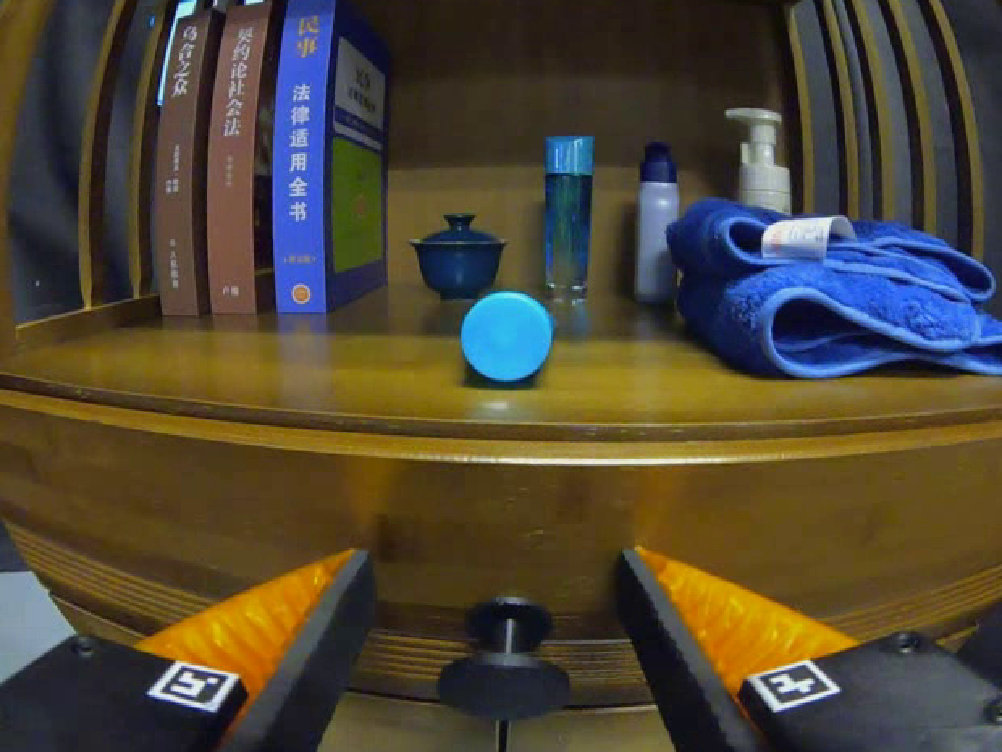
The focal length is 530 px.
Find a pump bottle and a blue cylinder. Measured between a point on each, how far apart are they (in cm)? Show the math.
Pump bottle: pixel (762, 165), depth ~ 36.0 cm
Blue cylinder: pixel (506, 335), depth ~ 18.3 cm
Difference across the image ~ 25.9 cm
Depth difference = 36.0 - 18.3 = 17.7 cm
Distance = sqrt(difference across the image**2 + depth difference**2) = sqrt(25.9**2 + 17.7**2) = 31.4 cm
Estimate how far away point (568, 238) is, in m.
0.388
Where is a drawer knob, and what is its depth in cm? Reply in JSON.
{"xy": [505, 670], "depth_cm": 10.9}
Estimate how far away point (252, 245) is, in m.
0.325
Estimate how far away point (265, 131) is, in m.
0.311
